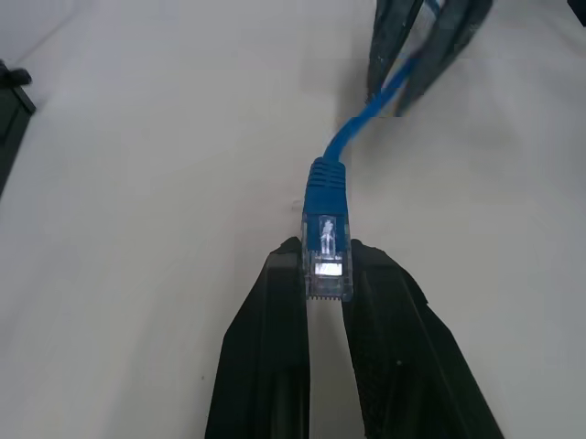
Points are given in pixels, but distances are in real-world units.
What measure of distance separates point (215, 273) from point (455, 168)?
0.390 ft

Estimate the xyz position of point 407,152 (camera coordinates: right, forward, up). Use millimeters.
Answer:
(56, 174, 34)

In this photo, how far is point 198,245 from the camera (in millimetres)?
150

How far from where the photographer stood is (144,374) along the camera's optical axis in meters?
0.122

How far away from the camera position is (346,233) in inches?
3.51

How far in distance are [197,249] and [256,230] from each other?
0.026m

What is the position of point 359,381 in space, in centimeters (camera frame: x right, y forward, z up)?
(1.5, 8.1, -3.6)

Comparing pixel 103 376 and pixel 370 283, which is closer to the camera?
pixel 370 283

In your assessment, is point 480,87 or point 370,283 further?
point 480,87

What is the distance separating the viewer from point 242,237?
151 millimetres

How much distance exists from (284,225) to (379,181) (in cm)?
4.9

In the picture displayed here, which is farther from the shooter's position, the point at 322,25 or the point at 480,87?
the point at 322,25

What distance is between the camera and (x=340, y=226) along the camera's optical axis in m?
0.090

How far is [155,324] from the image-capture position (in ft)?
0.432

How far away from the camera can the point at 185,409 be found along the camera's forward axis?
114mm

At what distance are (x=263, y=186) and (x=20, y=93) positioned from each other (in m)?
0.148

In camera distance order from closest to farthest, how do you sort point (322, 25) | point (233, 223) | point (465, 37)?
1. point (465, 37)
2. point (233, 223)
3. point (322, 25)

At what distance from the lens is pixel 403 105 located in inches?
5.38

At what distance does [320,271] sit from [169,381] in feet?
0.239

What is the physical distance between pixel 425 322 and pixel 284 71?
19.0 cm

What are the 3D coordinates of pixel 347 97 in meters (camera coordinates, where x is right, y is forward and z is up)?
(0.031, 0.201, 0.069)

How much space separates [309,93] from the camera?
0.205 m

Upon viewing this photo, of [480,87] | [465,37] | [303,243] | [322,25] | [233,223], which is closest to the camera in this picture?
[303,243]
